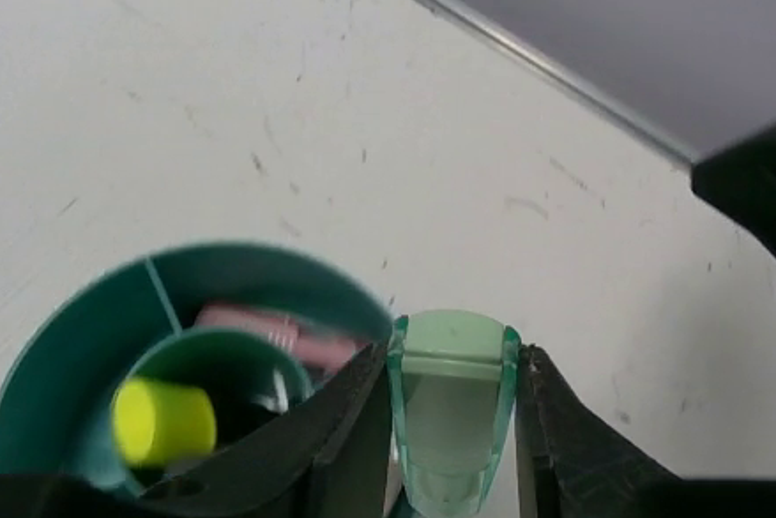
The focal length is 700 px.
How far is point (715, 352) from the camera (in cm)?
40.9
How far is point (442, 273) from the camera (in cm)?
38.8
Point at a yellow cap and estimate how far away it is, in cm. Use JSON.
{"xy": [165, 425], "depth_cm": 21.0}
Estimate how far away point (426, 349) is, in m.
0.136
